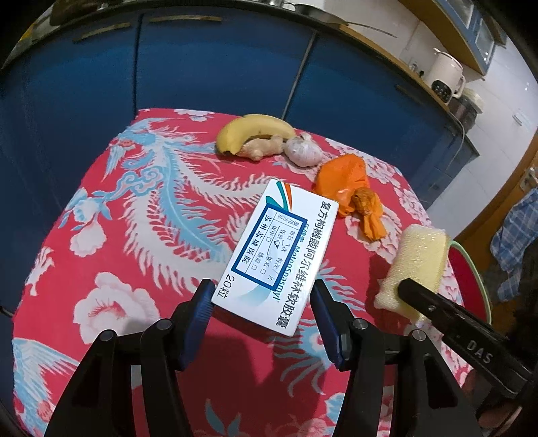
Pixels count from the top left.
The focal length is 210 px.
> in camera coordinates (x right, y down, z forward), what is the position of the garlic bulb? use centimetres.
(5.1, -10.1, 25.7)
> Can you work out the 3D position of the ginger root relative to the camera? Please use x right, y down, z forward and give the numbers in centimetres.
(-0.2, -10.4, 25.1)
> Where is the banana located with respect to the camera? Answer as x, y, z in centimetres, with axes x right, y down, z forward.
(-1.7, -13.9, 27.0)
